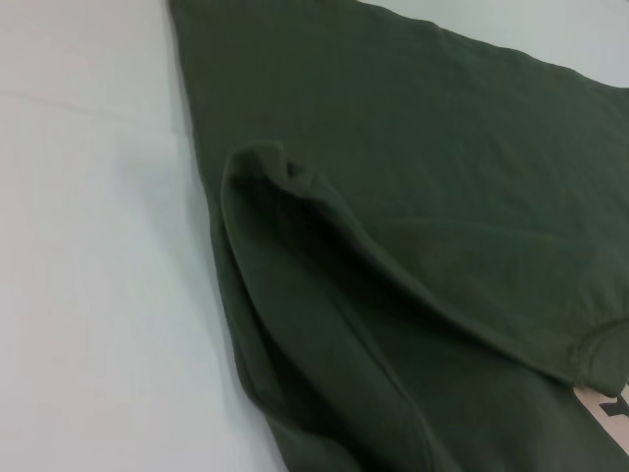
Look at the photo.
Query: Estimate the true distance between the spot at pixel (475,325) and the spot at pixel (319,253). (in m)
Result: approx. 0.081 metres
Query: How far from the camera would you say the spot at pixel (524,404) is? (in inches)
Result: approx. 10.3 inches
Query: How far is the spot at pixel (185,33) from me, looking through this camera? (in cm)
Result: approx. 34.7 centimetres
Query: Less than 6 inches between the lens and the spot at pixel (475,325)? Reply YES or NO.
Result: NO
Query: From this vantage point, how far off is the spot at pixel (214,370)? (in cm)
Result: approx. 21.5 centimetres
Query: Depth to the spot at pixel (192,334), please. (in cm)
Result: approx. 22.1 centimetres
